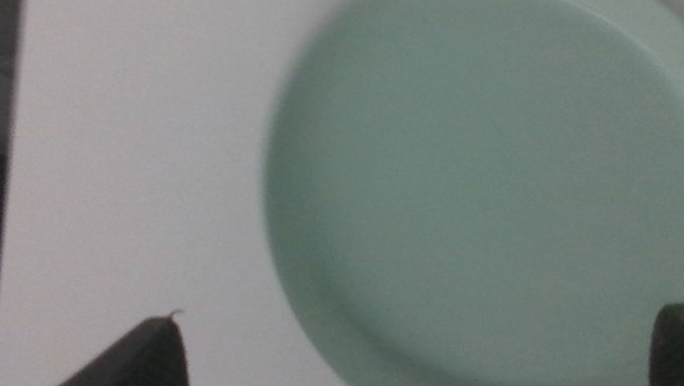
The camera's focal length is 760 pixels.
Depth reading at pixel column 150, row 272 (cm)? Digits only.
29.8

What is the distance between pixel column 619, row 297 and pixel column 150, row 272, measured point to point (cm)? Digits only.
17.9

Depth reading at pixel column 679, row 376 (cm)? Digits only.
10.3

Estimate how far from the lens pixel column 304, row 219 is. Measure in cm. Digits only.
28.8

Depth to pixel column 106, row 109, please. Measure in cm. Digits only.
30.5

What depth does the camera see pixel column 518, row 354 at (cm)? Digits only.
28.3

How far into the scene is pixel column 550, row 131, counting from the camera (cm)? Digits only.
29.1

